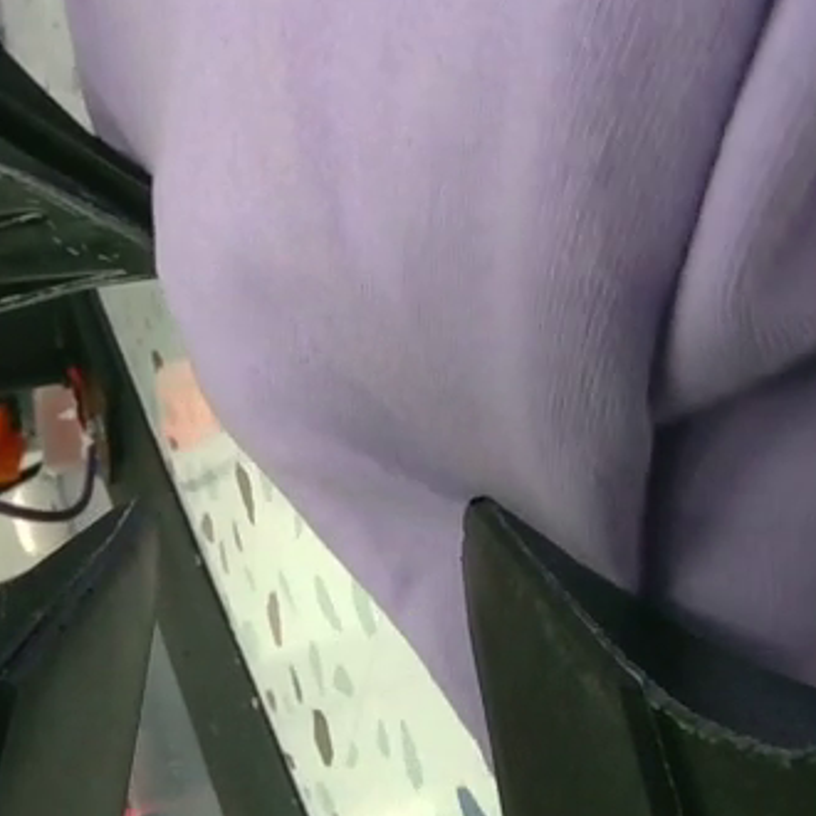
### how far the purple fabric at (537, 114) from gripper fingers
Close to 78mm.

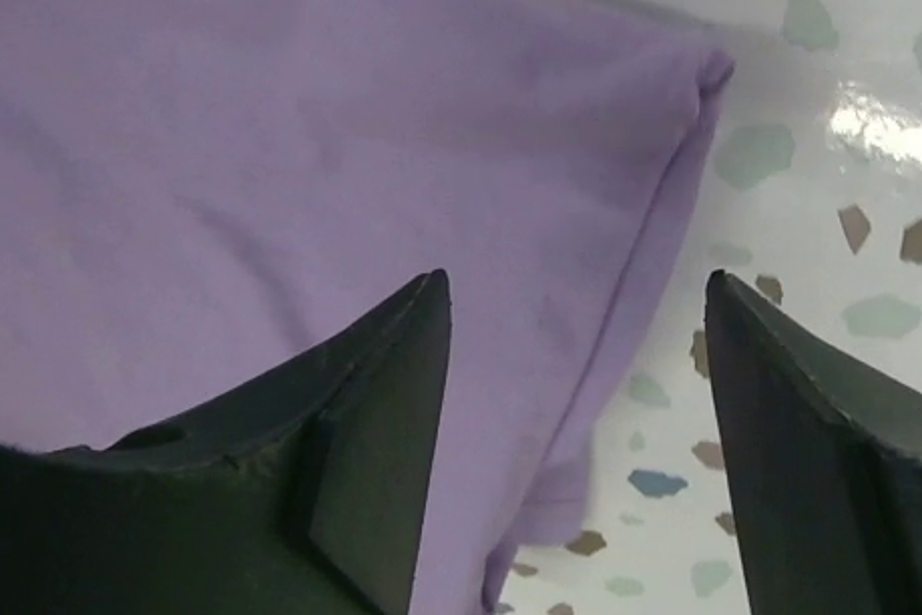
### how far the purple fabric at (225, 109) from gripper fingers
Close to 106mm.

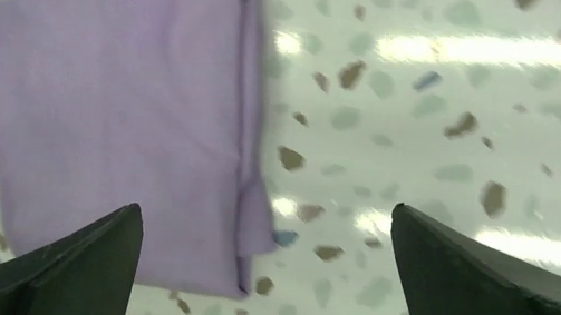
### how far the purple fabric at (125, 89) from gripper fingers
Close to 225mm.

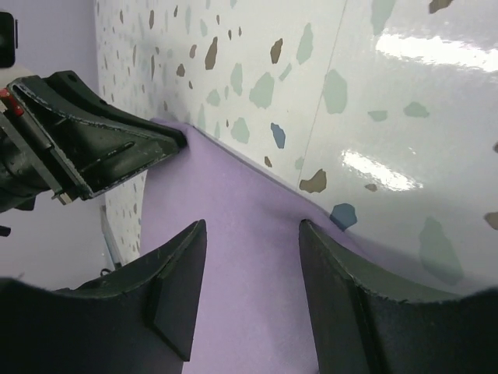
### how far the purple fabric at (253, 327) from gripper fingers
Close to 75mm.

